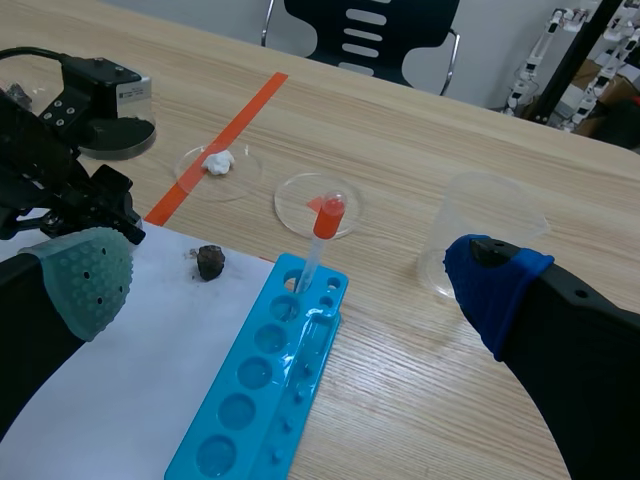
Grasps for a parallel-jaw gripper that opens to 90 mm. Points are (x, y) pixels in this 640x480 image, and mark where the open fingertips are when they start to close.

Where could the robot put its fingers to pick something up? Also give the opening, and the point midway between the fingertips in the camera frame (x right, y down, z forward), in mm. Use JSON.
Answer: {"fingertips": [[184, 269], [237, 261]], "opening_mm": 44, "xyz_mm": [-98, 24, 335]}

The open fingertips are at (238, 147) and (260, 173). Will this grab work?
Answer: No

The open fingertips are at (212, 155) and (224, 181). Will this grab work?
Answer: Yes

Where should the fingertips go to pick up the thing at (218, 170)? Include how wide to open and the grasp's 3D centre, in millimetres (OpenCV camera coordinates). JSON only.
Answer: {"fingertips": [[192, 167], [242, 169]], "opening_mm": 52, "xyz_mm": [-115, -74, 415]}

